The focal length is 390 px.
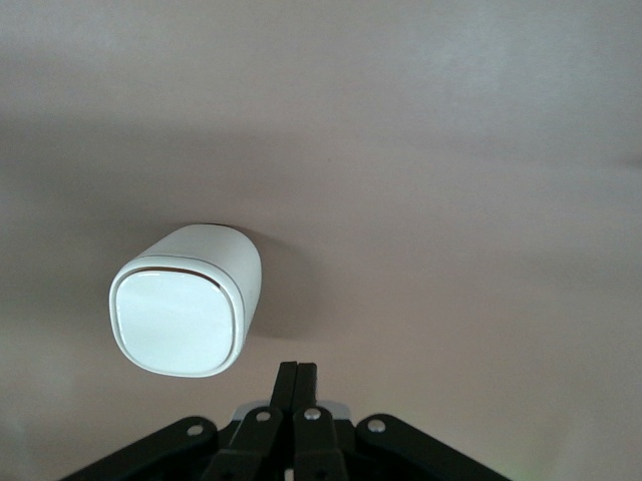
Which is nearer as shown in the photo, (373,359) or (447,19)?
(447,19)

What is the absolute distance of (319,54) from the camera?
406 millimetres

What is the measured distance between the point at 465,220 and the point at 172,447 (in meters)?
0.43

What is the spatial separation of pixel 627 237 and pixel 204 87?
526 mm

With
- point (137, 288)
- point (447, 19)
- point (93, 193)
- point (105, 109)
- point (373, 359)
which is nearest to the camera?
point (137, 288)

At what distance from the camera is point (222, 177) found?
1.501 feet

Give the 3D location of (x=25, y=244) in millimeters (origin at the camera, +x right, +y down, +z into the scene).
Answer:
(-393, 4, 501)

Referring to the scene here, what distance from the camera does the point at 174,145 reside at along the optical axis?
44.7cm

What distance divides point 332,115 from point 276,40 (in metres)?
0.10

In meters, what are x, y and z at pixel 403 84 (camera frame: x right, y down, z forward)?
(0.084, -0.168, 0.413)

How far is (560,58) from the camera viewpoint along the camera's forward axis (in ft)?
1.30

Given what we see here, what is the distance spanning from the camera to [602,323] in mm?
504

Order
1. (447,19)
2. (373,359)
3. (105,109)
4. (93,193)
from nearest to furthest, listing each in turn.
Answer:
(447,19) < (105,109) < (93,193) < (373,359)

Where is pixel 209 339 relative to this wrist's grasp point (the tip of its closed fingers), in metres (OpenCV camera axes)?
(-0.104, 0.043, 0.223)

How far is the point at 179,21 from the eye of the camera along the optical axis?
40.1 centimetres

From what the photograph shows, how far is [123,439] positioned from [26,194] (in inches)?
16.08

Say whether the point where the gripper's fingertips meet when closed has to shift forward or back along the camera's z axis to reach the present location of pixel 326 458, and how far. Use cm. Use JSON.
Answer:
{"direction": "back", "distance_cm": 6.9}

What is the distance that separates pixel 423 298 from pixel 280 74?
32.1 cm

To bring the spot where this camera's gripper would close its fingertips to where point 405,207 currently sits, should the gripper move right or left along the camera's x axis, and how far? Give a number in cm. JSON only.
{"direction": "right", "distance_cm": 10.5}

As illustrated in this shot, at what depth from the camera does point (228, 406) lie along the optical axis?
0.58 m

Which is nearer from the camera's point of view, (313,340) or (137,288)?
(137,288)

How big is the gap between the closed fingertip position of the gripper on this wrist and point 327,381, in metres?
0.43

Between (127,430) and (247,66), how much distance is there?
0.58 metres

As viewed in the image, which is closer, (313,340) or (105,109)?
(105,109)

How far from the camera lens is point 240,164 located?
1.480 feet

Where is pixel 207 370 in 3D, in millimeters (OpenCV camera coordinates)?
(-120, 131, 391)

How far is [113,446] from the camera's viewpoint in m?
0.63
